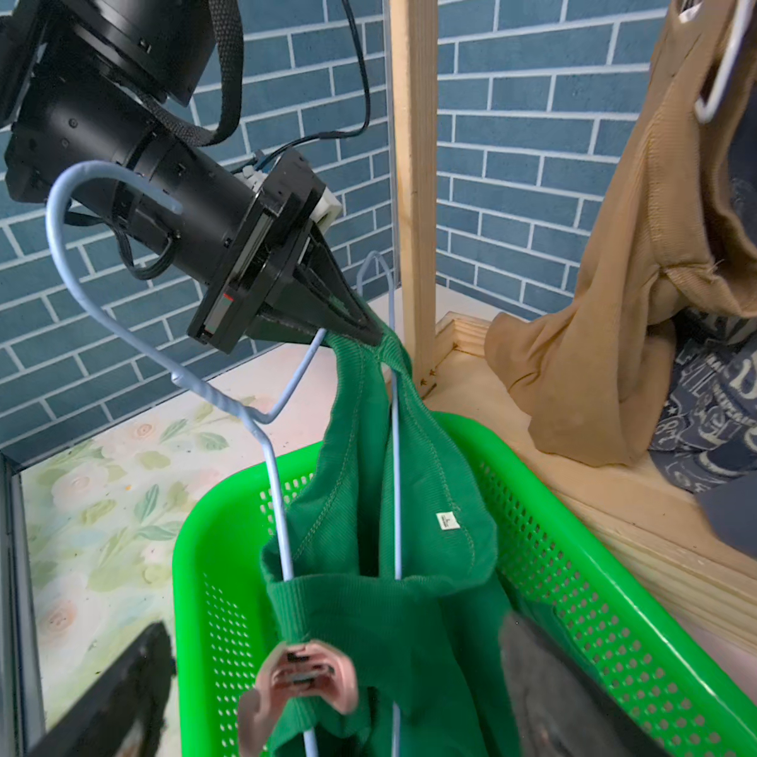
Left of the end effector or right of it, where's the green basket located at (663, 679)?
right
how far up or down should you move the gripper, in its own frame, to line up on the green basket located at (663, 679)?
139 millimeters down
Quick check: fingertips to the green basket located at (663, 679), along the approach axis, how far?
77 millimeters
